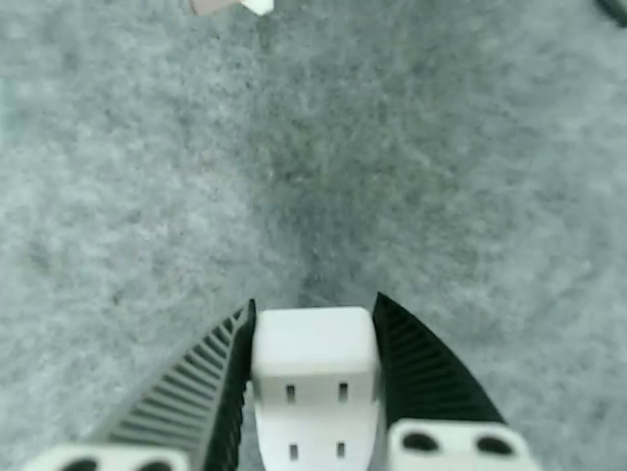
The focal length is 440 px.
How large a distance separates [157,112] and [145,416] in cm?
8.5

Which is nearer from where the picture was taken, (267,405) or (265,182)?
(267,405)

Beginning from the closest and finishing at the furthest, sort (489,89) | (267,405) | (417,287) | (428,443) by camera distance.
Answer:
(428,443), (267,405), (489,89), (417,287)

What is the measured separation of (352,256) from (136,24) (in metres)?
0.093

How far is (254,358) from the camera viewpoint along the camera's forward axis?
102 mm

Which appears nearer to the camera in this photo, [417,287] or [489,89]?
[489,89]

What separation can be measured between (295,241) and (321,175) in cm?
2.4

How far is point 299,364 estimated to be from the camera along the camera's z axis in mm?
100

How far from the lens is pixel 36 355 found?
0.531ft

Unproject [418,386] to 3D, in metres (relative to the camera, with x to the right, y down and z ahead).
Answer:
(0.021, 0.031, 0.088)

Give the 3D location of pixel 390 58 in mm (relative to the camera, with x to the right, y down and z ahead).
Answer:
(21, -47, 122)

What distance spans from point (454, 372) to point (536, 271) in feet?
0.248

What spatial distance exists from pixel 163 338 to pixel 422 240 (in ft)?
0.320

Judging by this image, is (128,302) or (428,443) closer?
(428,443)

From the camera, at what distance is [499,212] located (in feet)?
0.462

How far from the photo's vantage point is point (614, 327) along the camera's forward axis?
6.18 inches

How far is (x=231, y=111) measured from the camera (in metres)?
0.129

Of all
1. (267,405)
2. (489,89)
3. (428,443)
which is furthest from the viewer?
(489,89)

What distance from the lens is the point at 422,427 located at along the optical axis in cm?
7.4

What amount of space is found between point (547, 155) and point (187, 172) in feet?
0.357

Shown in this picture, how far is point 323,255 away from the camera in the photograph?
0.147 metres

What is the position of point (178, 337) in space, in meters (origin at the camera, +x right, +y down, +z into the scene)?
(-0.048, 0.039, 0.159)

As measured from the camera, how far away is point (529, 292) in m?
0.152
